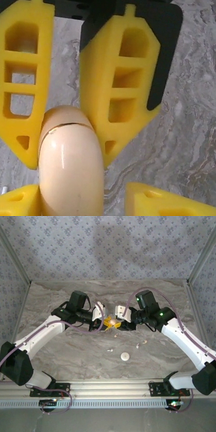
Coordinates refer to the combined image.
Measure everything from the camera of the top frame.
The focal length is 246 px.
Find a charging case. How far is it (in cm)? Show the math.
Location: (69, 165)
Endpoints: (39, 178), (103, 178)
Size in pixels = 103 - 39 = 64 px
True size ≈ 2.1 cm
Depth = focal length × true size / size in pixels = 246 × 2.1 / 64 = 8.1 cm
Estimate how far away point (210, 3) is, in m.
0.593
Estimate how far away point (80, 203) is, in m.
0.077
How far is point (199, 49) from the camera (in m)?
0.511
